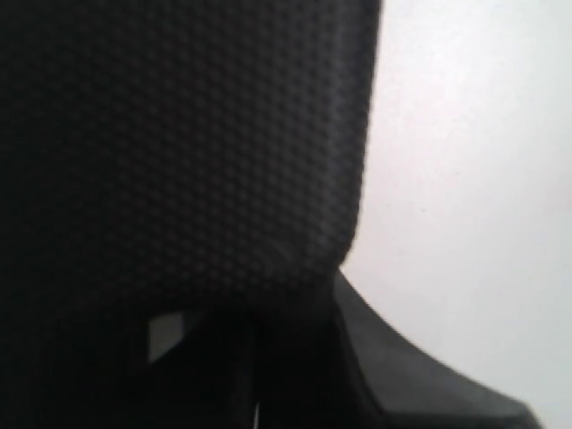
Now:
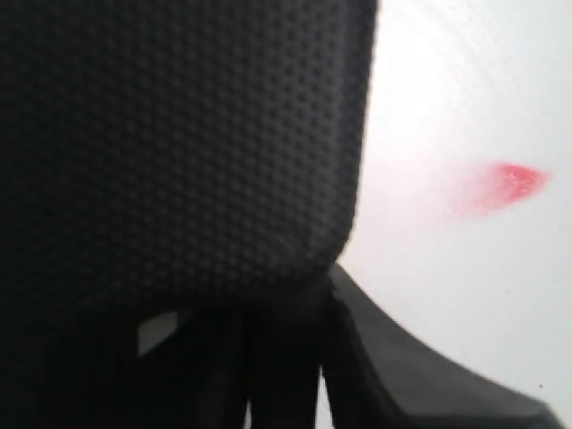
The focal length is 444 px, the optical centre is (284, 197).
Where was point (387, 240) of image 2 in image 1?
[509, 226]
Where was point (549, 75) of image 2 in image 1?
out of view
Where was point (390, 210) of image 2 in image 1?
[514, 196]
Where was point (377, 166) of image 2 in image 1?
[505, 152]
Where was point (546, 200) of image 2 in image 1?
out of view
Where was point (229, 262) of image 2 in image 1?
moved
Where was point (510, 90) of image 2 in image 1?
out of view
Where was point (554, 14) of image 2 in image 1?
out of view
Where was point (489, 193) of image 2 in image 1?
out of view
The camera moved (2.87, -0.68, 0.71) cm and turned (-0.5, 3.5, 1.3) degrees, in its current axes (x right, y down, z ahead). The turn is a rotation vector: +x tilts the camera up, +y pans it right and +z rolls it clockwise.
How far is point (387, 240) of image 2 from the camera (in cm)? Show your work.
Match in image 1: (509, 226)
Lens distortion: small
Without the rotation = (509, 226) rotated by (0.5, -3.5, -1.3) degrees = (476, 217)
Shift in x = 476 - 387 = 89 px
Pixels from centre = 476 - 284 = 192 px
Depth = (focal length * move right - pixels from centre * move ahead) / shift = (444 * 2.87 - 192 * 0.71) / 89 = (1274.28 - 136.32) / 89 = 1137.96 / 89 = 12.8 cm
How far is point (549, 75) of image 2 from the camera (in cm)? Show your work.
Match in image 1: out of view, so can't triangulate
Depth by eye ~ 13.0 cm
